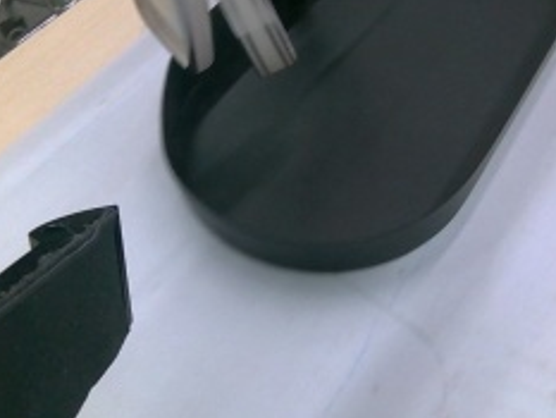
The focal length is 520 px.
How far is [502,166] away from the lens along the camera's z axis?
238 millimetres

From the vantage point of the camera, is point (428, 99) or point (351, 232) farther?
point (428, 99)

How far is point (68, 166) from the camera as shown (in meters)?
0.265

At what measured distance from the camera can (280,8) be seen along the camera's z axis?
0.988ft

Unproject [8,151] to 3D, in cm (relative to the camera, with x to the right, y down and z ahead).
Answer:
(-13.6, -2.9, 27.4)

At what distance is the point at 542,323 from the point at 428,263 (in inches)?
1.99

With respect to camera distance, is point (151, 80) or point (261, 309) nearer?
point (261, 309)

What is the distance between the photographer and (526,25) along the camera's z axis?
282 mm

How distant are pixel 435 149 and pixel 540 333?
0.096 m

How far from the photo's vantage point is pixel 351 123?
25.9 cm

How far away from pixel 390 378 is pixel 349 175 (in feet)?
0.308

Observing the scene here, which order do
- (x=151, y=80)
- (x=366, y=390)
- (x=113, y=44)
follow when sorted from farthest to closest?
(x=113, y=44) > (x=151, y=80) > (x=366, y=390)

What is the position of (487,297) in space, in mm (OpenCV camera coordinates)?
(86, 36, 206)

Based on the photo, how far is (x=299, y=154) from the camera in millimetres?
252

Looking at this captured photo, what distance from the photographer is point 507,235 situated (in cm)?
22.0

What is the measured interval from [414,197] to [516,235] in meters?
0.048

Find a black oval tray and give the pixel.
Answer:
(485, 139)

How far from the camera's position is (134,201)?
9.83 inches
